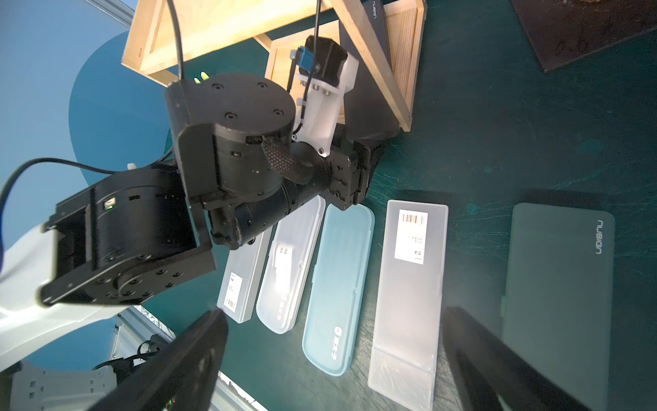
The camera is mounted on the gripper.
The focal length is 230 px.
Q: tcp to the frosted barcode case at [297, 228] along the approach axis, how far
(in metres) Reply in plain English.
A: The gripper's remaining advance to be level with the frosted barcode case at [297, 228] is 0.258 metres.
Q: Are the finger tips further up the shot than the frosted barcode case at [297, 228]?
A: No.
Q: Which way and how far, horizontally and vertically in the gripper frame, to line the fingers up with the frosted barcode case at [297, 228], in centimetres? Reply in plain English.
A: In the tool frame, pointing the fingers straight at the frosted barcode case at [297, 228] calls for a shift of 5.3 centimetres to the left and 13.1 centimetres down.
